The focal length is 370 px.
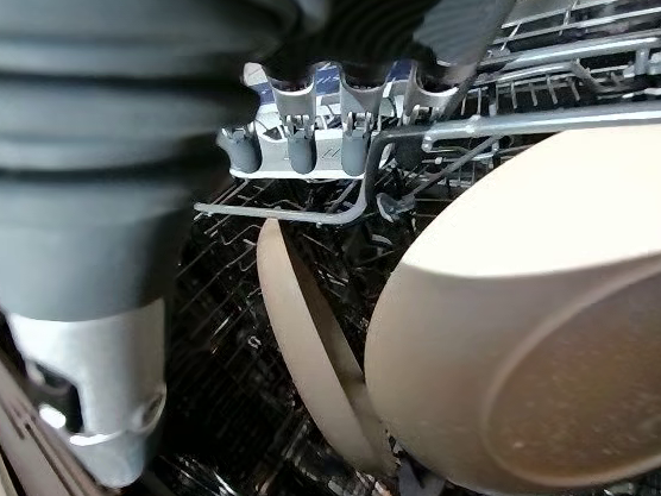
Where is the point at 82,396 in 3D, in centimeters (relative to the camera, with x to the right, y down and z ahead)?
(-5.0, 3.0, 7.2)

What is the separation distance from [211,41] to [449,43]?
0.06 meters

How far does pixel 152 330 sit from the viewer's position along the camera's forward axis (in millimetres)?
73

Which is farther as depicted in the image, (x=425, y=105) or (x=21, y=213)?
(x=425, y=105)

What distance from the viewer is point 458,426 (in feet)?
0.68

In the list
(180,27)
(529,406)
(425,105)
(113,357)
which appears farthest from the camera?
(529,406)

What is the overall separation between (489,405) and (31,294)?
200 mm

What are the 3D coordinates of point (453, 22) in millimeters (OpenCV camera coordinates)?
(25, -46, 81)

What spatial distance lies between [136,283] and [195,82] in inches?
1.37

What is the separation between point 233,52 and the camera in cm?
5.2

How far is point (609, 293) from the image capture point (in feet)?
0.52

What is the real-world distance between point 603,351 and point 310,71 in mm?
177

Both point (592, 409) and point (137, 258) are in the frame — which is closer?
point (137, 258)

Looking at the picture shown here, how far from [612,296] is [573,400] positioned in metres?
0.07

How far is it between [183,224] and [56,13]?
0.03 meters

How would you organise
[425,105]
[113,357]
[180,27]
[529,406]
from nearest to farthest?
[180,27] < [113,357] < [425,105] < [529,406]

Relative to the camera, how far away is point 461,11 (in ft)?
0.26

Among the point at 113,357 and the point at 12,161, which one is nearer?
the point at 12,161

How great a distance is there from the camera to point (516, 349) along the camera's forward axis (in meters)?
0.17

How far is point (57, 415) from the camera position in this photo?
2.90 inches

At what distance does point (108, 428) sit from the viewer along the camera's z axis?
0.08 meters

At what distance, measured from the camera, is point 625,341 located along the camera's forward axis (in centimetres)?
17.7

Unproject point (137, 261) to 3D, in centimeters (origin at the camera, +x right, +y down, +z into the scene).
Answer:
(-3.2, 0.2, 6.1)
